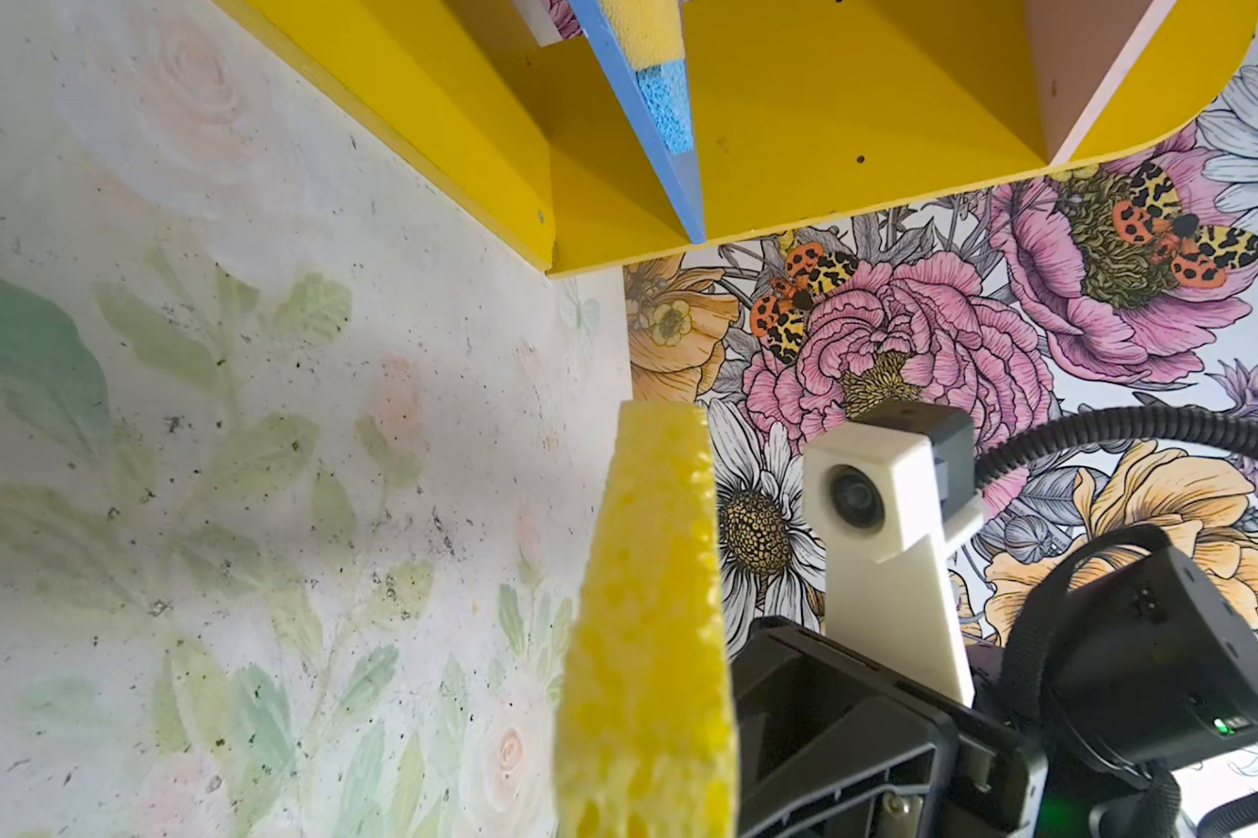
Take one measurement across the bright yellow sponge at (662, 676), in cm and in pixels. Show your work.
Actual size ≈ 1.7 cm
Edges: (564, 676), (728, 676)
Size in pixels = 728 − 564 = 164 px
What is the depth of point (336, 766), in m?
0.271
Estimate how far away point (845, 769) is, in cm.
16.1
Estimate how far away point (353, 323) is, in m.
0.313
